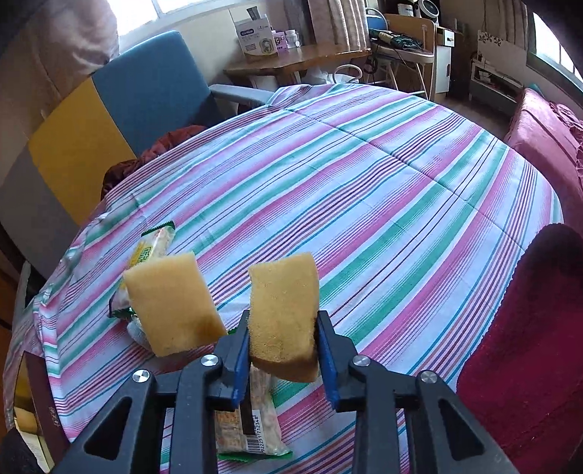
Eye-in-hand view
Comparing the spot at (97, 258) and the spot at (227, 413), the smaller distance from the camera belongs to the spot at (227, 413).
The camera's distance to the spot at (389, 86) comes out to 132.5 cm.
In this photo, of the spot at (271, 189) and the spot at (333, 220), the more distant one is the spot at (271, 189).
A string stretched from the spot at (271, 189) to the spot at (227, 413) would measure 24.4 cm.
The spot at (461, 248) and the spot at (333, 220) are 13.7 cm apart.
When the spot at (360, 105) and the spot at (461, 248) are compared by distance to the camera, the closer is the spot at (461, 248).
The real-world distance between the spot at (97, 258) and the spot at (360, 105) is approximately 55.4 cm.
